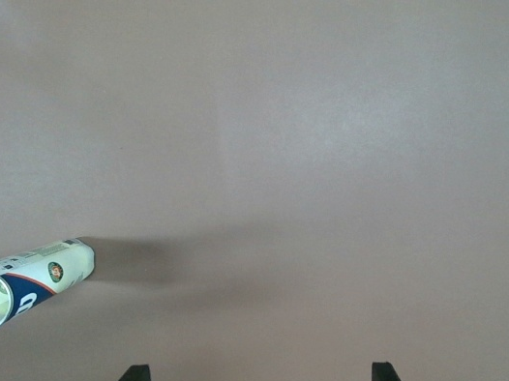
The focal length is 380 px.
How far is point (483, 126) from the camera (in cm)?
58.7
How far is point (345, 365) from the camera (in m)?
0.660
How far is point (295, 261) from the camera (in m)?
0.626
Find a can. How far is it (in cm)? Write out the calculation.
Location: (36, 278)
Edges: (23, 254), (38, 304)
Apparent size = sqrt((38 - 23)^2 + (304 - 254)^2) = 52 px
Actual size: about 6.9 cm
Distance = focal length * actual size / apparent size = 380 * 6.9 / 52 = 50.4 cm
